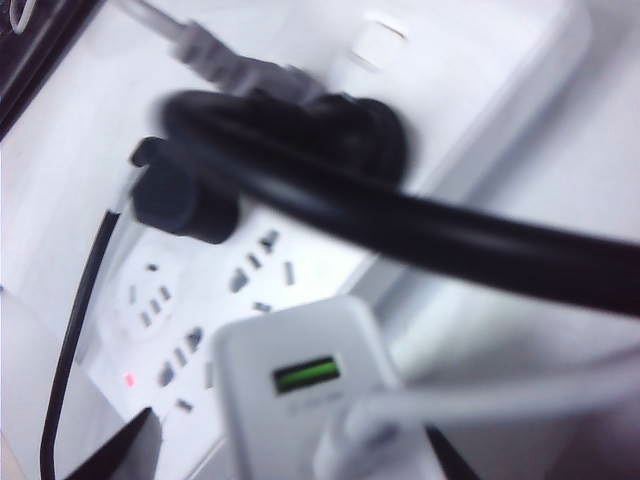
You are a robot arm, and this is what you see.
### What left/right and up/down correction puts the green port dead ahead of the jaws (cm)?
right 0.5 centimeters, then up 1.4 centimeters

